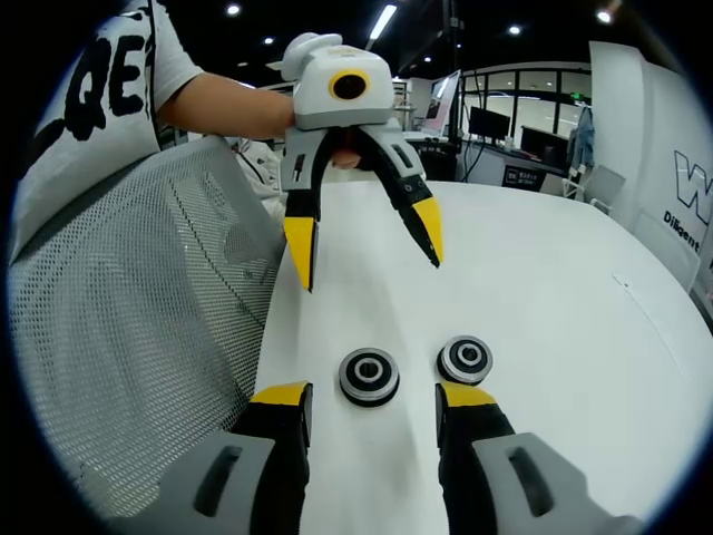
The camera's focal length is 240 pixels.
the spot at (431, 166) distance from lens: 2348 millimetres
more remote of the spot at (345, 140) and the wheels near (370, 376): the spot at (345, 140)
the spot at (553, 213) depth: 479 millimetres
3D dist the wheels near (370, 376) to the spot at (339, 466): 68 millimetres
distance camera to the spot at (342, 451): 120 millimetres
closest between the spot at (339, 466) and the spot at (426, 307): the spot at (339, 466)
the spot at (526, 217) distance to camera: 431 millimetres
